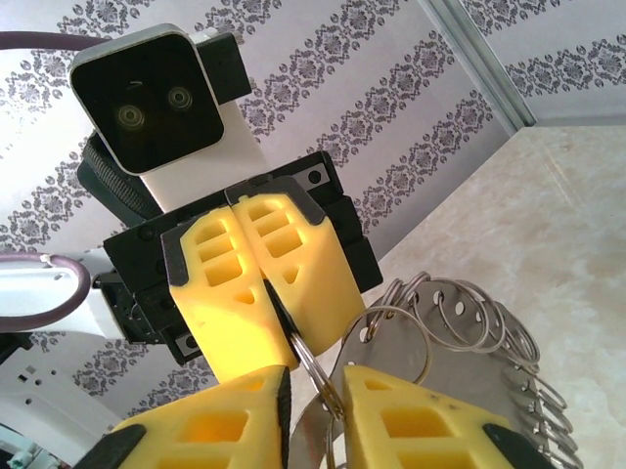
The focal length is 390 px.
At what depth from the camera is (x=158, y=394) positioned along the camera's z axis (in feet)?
2.568

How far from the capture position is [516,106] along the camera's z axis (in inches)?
28.13

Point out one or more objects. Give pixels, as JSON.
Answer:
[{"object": "keyring", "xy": [460, 322]}]

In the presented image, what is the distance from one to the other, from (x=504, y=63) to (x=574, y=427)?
0.606m

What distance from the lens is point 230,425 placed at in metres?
0.071

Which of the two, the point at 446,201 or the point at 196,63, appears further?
the point at 446,201

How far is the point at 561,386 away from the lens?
326 mm

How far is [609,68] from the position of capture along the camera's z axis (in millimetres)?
510

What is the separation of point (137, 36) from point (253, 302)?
104 mm

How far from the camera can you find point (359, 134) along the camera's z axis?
71.1cm

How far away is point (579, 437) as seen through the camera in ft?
0.953

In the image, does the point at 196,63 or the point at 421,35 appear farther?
the point at 421,35

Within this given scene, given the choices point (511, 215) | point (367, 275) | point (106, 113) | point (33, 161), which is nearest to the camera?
point (106, 113)

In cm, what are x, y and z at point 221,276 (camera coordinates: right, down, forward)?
(-2.6, 1.1, 11.1)

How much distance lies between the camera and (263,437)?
0.061 m

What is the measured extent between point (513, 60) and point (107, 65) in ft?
2.322

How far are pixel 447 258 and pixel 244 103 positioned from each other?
42.6cm

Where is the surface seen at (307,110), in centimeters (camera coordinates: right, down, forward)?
(-1.0, -22.8, 68.5)
